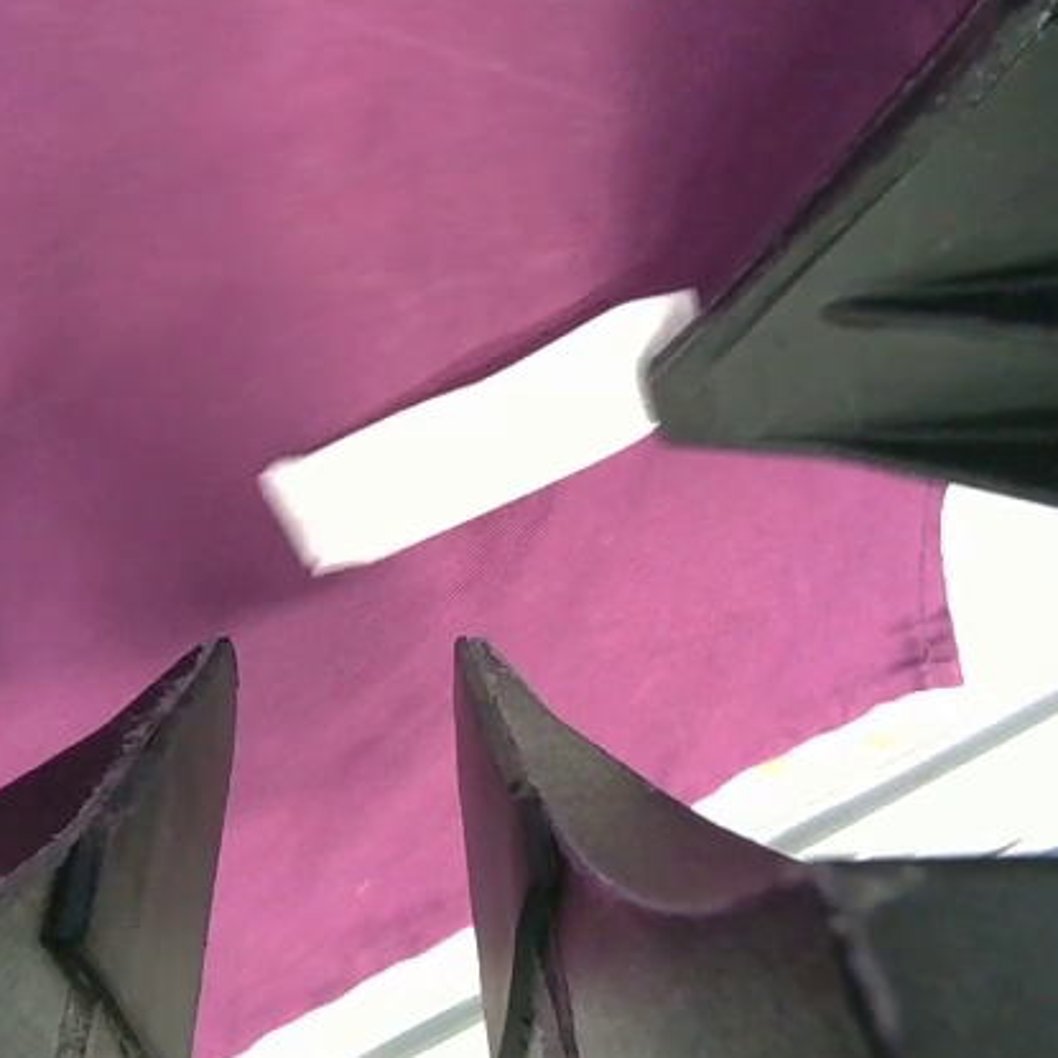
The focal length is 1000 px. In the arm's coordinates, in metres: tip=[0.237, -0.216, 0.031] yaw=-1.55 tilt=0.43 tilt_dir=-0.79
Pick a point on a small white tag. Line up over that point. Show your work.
Small white tag: at (439, 465)
Going straight down, the gripper lands at: (314, 580)
Error right in the image ≈ 0.020 m
Error up in the image ≈ 0.019 m
Image right, in the arm's axes = (cos(yaw), sin(yaw)) = (cos(-1.55), sin(-1.55)) = (0.021, -1.000)
Image up, in the arm's axes = (-sin(yaw), cos(yaw)) = (1.000, 0.021)
Move = error right × image right + error up × image up = 0.020 × (0.021, -1.000) + 0.019 × (1.000, 0.021) = (0.019, -0.020) m
New position = tip + move = (0.237, -0.216) + (0.019, -0.020) = (0.256, -0.236) m
Length of the move = √(0.019² + (-0.020)²) = 0.028 m
Lined up to begin with (within 0.02 m)? 0.028 ≥ 0.02, so no
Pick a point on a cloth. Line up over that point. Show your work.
Cloth: at (19, 205)
Going straight down, the gripper lands at: (314, 580)
Error right in the image ≈ -0.035 m
Error up in the image ≈ 0.065 m
Image right, in the arm's axes = (cos(yaw), sin(yaw)) = (cos(-1.55), sin(-1.55)) = (0.021, -1.000)
Image up, in the arm's axes = (-sin(yaw), cos(yaw)) = (1.000, 0.021)
Move = error right × image right + error up × image up = -0.035 × (0.021, -1.000) + 0.065 × (1.000, 0.021) = (0.064, 0.036) m
New position = tip + move = (0.237, -0.216) + (0.064, 0.036) = (0.301, -0.180) m
Length of the move = √(0.064² + 0.036²) = 0.073 m
Lined up to begin with (within 0.02 m)? 0.073 ≥ 0.02, so no
